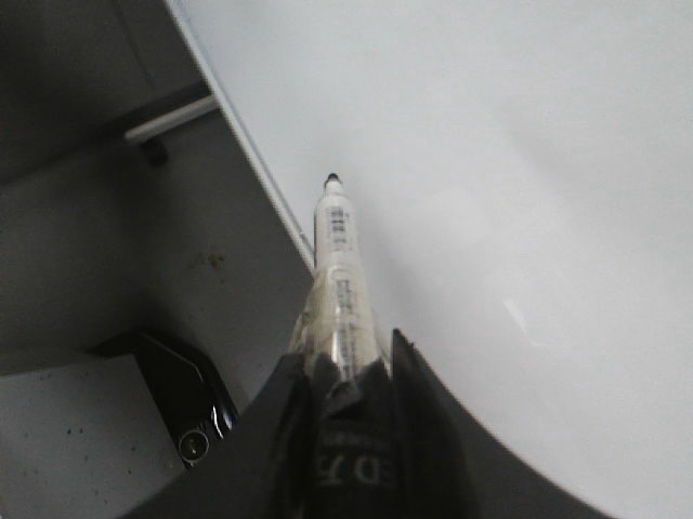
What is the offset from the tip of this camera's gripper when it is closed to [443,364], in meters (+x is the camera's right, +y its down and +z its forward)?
(0.073, 0.057, 0.288)

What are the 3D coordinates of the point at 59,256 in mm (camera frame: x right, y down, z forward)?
(-640, 22, 1211)

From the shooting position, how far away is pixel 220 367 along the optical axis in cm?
115.0

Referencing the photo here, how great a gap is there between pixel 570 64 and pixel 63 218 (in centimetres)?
122.5

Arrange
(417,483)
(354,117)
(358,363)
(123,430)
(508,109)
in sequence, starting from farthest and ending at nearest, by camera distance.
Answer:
(123,430)
(354,117)
(508,109)
(358,363)
(417,483)

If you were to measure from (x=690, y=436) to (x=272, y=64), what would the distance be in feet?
1.329

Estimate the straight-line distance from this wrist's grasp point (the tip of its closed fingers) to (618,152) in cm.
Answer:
23.2

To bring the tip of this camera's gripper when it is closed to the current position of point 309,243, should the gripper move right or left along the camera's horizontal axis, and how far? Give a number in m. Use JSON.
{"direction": "left", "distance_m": 0.034}

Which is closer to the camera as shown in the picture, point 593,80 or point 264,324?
point 593,80

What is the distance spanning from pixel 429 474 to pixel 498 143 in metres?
0.285

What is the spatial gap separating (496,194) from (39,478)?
573 millimetres

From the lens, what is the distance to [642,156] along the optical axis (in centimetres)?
27.4

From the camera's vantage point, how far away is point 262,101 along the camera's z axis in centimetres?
49.3

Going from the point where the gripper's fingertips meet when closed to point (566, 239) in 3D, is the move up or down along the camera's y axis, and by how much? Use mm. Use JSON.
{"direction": "up", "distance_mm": 36}

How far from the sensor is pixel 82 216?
1249mm

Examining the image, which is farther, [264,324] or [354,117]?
[264,324]

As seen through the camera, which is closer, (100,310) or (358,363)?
(358,363)

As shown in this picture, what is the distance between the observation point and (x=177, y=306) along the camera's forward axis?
3.921ft

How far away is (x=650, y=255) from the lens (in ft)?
0.924

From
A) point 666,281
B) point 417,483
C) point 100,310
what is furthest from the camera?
point 100,310

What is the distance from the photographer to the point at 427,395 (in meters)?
0.090

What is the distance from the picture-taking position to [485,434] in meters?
0.078

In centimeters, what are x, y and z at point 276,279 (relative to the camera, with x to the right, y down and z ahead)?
(-15.2, 7.4, 121.7)

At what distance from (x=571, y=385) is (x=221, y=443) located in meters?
0.303

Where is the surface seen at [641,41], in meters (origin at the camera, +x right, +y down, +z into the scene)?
(0.145, -0.100, 0.262)

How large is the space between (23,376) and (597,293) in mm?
650

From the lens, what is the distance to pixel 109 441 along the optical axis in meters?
0.734
